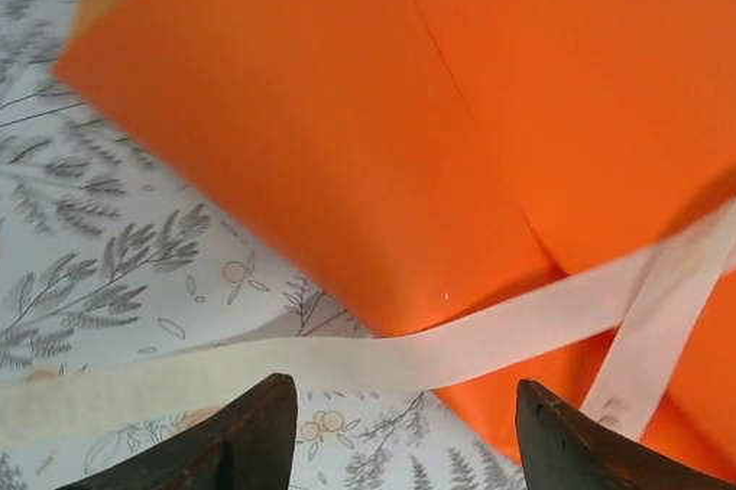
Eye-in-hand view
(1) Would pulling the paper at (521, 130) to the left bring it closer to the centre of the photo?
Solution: yes
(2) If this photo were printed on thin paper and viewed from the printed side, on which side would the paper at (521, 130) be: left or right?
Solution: right
